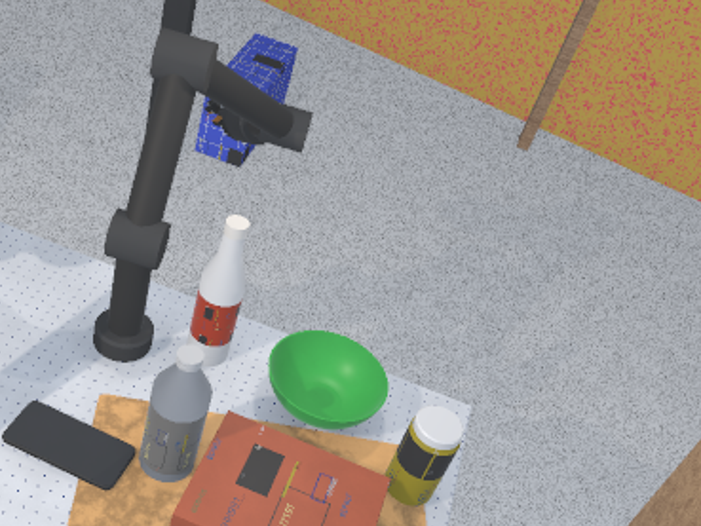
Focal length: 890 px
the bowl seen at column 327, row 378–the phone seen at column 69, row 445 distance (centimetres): 38
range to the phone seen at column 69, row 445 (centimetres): 104
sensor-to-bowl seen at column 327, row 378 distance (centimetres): 125
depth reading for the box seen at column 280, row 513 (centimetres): 99
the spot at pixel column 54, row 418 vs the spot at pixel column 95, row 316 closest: spot at pixel column 54, row 418
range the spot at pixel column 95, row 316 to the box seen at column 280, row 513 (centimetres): 42
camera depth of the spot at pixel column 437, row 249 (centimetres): 294
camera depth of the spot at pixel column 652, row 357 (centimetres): 281
